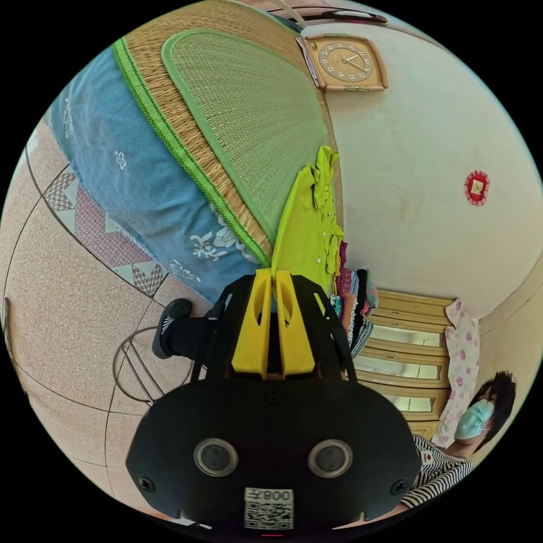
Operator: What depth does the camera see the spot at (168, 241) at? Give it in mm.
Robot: 210 mm
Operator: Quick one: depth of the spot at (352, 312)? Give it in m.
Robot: 0.982 m
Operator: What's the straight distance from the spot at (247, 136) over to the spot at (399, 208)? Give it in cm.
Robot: 124.9 cm
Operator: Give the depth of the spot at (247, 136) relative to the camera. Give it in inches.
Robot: 6.8 in
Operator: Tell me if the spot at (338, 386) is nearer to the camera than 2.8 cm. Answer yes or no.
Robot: No
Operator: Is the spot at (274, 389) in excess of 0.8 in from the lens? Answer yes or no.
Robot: Yes
